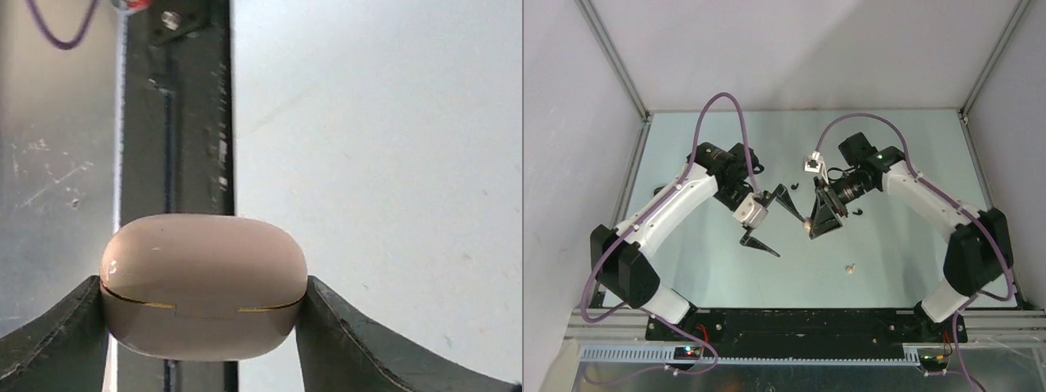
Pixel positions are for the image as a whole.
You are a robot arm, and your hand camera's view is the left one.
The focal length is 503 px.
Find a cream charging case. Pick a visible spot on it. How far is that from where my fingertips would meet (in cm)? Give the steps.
Where the fingertips would meet: pixel (204, 286), depth ~ 14.9 cm
Cream charging case: pixel (204, 287), depth ~ 12.0 cm
Forward = object depth - fingertip depth = 12.0 - 14.9 = -2.9 cm
Right of the fingertips ~ 0.0 cm
Down from the fingertips ~ -0.3 cm
Total distance = sqrt(forward**2 + right**2 + down**2) = sqrt((-2.9)**2 + 0.0**2 + (-0.3)**2) = 2.9 cm
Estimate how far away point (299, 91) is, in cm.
35.5
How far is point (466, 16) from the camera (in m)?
0.286
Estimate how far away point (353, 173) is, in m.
0.322
